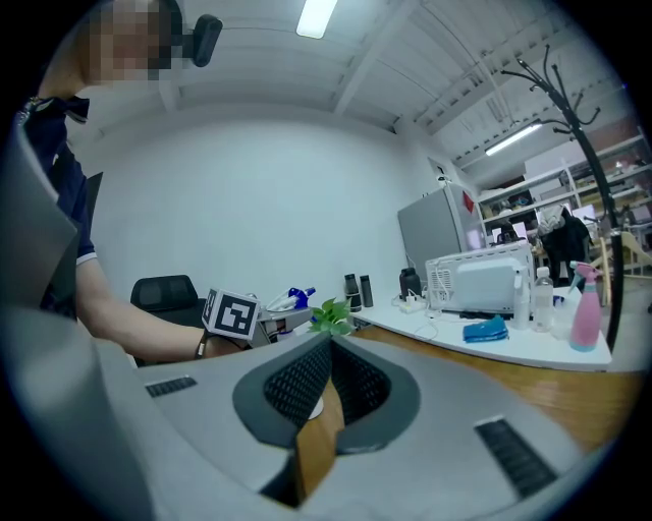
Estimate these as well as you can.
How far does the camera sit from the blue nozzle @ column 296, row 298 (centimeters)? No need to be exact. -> 31 centimeters.
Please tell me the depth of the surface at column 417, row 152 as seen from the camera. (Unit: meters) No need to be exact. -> 1.39 meters.
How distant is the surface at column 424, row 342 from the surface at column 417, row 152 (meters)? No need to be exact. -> 1.90 meters.
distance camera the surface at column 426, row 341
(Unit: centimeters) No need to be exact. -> 43 centimeters.
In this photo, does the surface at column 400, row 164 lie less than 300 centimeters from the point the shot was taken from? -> Yes.
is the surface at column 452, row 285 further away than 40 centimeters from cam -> Yes.
